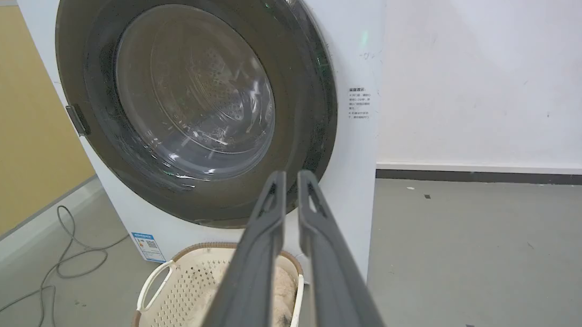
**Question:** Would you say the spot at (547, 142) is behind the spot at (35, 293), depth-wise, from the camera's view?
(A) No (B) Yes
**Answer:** B

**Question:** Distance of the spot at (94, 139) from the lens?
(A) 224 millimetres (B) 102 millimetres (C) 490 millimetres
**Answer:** C

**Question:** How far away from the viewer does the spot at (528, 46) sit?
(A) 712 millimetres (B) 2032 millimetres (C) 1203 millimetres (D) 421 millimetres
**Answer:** A

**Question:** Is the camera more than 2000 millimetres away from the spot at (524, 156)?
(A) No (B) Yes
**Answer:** A

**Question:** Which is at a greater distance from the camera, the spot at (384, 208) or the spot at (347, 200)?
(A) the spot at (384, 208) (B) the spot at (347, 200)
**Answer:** A

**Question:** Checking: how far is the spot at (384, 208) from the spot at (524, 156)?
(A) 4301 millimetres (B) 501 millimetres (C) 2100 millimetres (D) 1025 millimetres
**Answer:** B

